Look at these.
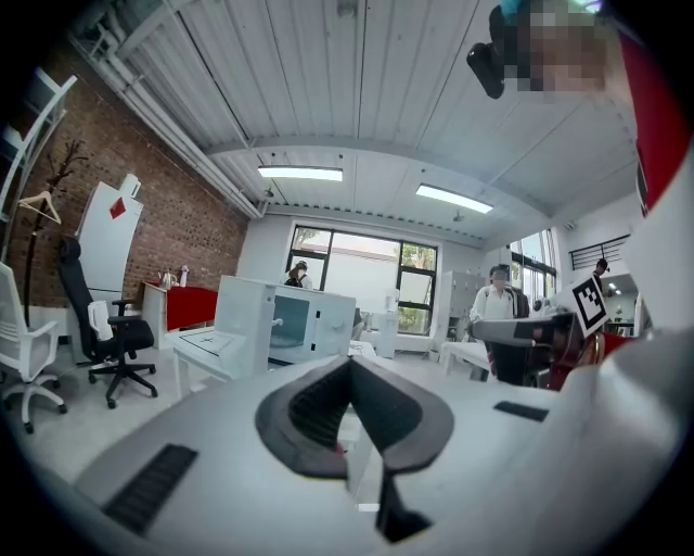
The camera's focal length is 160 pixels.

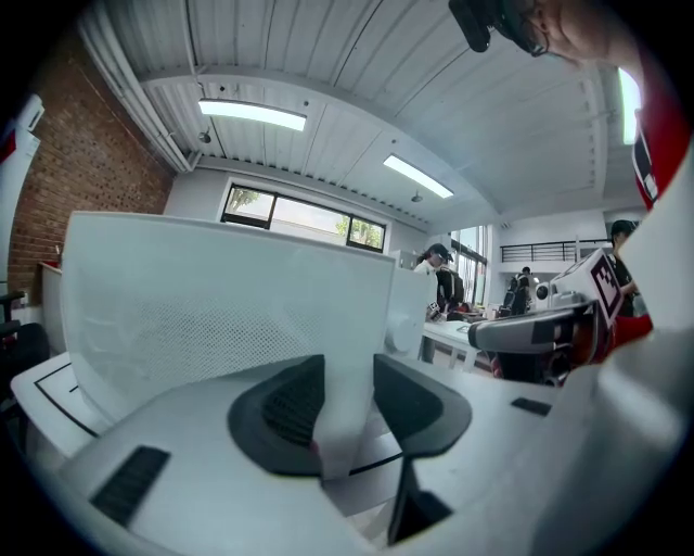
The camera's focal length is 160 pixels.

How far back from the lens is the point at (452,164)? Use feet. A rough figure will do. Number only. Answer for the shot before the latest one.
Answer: 5
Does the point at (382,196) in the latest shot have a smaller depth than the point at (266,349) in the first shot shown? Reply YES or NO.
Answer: NO
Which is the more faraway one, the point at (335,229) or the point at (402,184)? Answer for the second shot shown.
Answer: point at (335,229)
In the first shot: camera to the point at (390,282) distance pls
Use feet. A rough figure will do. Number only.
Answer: 12
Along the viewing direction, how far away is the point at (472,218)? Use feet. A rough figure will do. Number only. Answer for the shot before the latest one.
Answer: 9
